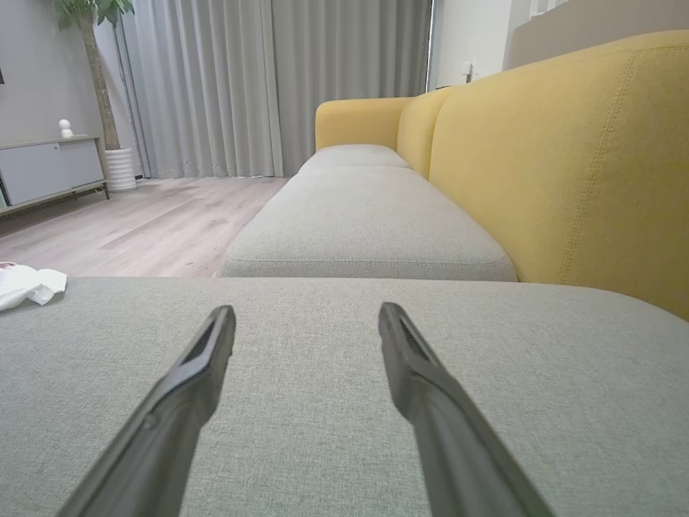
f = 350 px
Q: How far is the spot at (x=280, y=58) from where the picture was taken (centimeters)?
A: 344.1 cm
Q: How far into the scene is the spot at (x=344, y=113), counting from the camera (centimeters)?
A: 276.1 cm
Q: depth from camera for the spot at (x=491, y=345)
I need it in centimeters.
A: 32.5 cm
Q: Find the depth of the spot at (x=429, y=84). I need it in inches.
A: 130.4 in
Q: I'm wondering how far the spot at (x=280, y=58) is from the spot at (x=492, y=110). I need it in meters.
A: 3.102 m
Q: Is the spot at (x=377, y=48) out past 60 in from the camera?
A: yep
